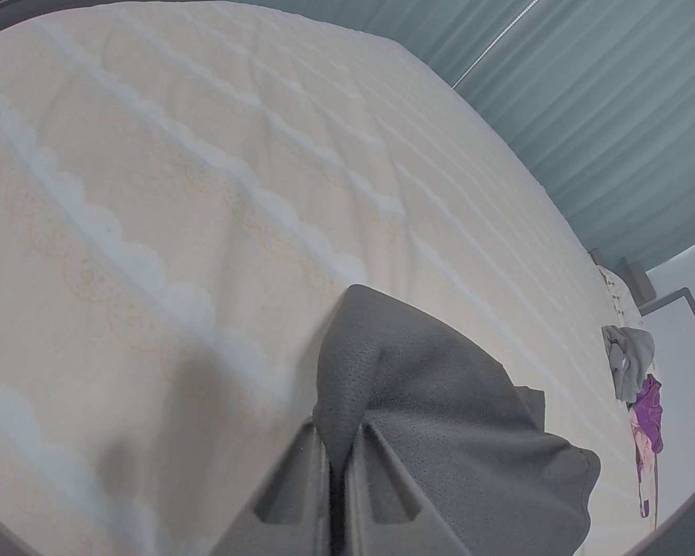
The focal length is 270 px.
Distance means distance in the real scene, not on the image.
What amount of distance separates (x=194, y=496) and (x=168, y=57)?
11.60 inches

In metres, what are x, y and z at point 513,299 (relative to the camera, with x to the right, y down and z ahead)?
(0.185, 0.023, 0.274)

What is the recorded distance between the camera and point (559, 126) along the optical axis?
1047 mm

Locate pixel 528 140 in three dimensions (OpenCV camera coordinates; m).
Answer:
(0.948, -0.719, 1.165)

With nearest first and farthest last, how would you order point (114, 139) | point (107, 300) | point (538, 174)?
point (107, 300)
point (114, 139)
point (538, 174)

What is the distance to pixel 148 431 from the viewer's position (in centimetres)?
7.1

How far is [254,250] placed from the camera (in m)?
0.127

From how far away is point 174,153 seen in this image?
12.6 cm

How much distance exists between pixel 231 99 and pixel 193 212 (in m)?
0.120

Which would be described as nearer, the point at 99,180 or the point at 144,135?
the point at 99,180

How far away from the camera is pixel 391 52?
69.0cm

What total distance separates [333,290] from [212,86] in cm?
18.6

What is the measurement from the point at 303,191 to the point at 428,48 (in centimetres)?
147.7

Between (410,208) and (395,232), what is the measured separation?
0.046 m

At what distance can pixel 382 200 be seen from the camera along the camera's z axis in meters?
0.208

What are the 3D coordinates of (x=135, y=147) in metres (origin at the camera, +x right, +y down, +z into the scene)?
(-0.115, -0.072, 0.114)

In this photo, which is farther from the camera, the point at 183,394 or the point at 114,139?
the point at 114,139

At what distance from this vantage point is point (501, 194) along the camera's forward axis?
444 mm

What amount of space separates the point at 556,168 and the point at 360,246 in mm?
1612

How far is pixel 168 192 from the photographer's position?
11.5 cm

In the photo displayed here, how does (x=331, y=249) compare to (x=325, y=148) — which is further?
(x=325, y=148)

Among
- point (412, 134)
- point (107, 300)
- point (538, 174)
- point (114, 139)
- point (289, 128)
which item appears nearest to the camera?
point (107, 300)

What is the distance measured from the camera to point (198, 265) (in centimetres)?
10.8
